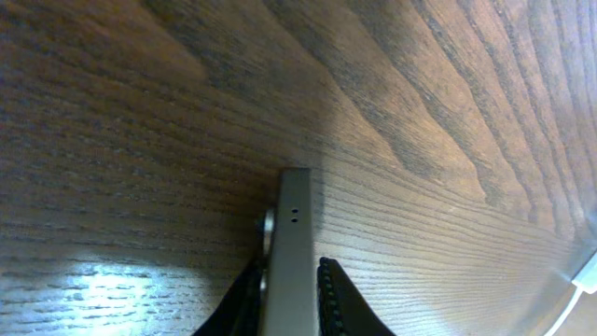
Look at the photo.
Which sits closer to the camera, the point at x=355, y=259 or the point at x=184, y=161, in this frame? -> The point at x=184, y=161
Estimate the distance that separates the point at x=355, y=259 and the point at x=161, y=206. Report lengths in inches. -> Around 3.3 inches
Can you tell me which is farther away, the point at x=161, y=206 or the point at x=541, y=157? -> The point at x=541, y=157
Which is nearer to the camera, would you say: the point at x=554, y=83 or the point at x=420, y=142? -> The point at x=420, y=142
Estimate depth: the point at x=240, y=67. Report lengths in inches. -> Around 2.6 inches
